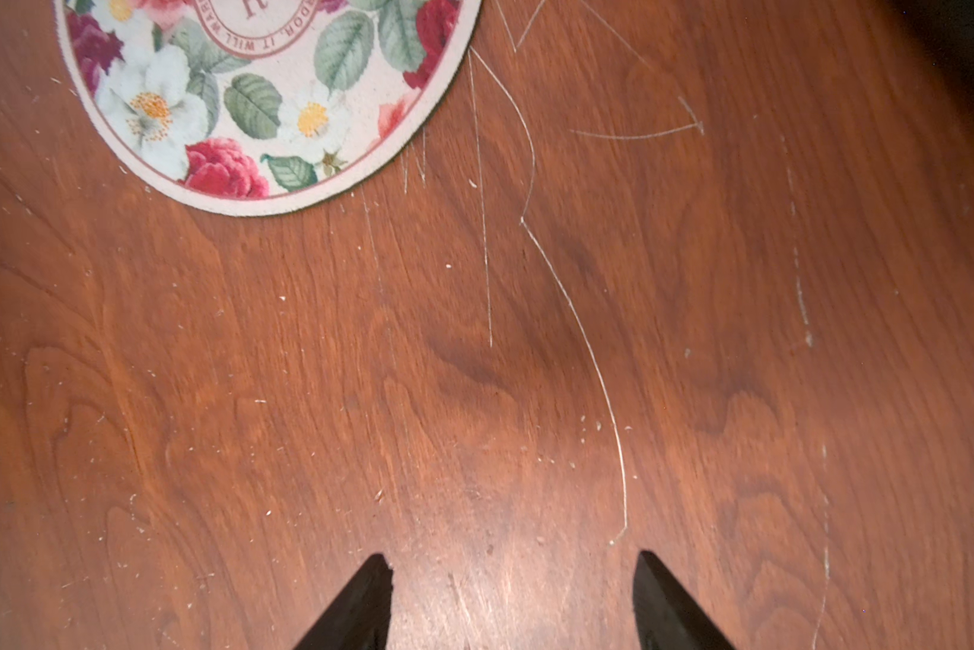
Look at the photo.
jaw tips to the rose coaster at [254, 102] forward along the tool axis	0.112 m
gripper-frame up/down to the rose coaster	0.099 m up
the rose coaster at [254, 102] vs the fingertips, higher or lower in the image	higher
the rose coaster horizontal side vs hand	left
